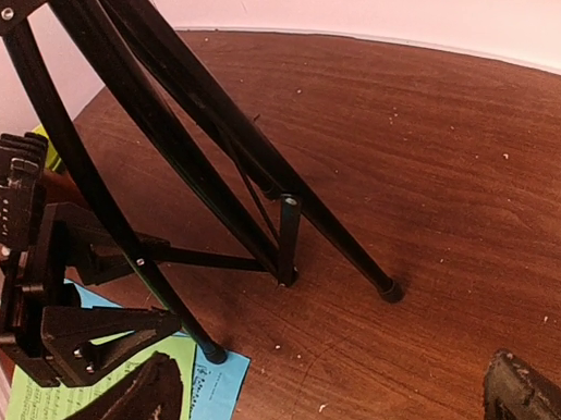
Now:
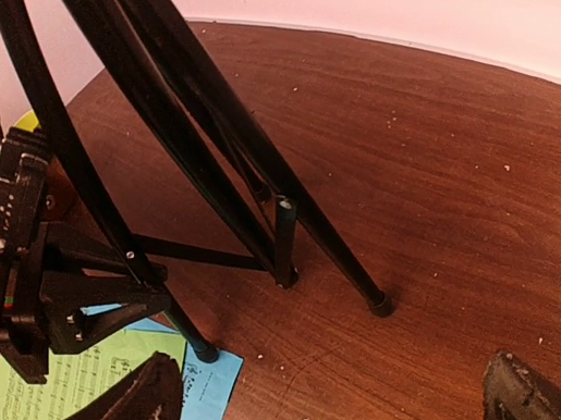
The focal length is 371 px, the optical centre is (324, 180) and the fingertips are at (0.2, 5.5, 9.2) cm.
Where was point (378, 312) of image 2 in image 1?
[388, 298]
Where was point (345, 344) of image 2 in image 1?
[359, 330]
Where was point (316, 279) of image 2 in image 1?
[328, 270]
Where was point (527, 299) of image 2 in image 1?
[531, 280]
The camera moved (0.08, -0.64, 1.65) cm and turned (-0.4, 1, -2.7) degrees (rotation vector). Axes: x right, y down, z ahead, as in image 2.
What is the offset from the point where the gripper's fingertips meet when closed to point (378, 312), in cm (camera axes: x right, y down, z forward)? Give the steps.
Same point in image 1: (388, 298)
Lens distortion: too large to triangulate
Depth: about 27.9 cm
Right of the camera: about 4.3 cm
Down from the camera: about 10.5 cm
From the fingertips = (right, down, depth) - fingertips = (4.3, 10.5, 27.9) - (0.2, 5.5, 9.2) = (4.1, 5.0, 18.7) cm
Between the fingers? no
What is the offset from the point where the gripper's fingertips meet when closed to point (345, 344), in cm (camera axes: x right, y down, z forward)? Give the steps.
Same point in image 1: (359, 330)
Lens distortion: too large to triangulate
Depth: about 27.6 cm
Right of the camera: about 1.7 cm
Down from the camera: about 13.1 cm
From the fingertips = (right, down, depth) - fingertips = (1.7, 13.1, 27.6) - (0.2, 5.5, 9.2) = (1.5, 7.6, 18.4) cm
Between the fingers? no
